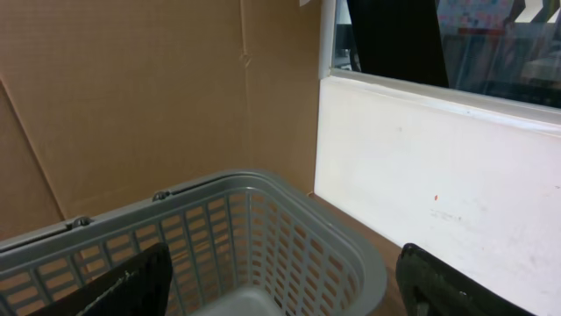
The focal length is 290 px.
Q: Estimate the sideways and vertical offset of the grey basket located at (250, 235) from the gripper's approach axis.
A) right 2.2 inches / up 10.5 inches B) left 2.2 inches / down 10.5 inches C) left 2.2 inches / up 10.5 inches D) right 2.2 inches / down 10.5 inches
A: B) left 2.2 inches / down 10.5 inches
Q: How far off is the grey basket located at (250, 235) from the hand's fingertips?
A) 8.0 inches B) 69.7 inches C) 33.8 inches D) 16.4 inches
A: D) 16.4 inches
